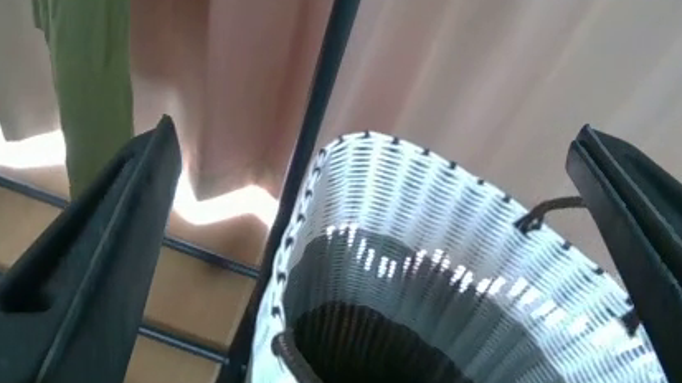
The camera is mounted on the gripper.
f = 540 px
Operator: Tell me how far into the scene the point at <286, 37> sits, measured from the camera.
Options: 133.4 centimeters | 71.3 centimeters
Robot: 71.3 centimeters
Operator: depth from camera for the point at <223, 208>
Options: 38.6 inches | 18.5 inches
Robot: 38.6 inches
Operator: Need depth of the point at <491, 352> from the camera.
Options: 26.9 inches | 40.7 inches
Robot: 26.9 inches
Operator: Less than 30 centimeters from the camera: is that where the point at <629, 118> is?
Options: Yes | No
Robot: No
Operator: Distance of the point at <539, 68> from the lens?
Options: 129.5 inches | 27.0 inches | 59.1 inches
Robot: 27.0 inches
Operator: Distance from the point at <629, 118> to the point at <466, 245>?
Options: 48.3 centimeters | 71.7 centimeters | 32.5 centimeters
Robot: 32.5 centimeters
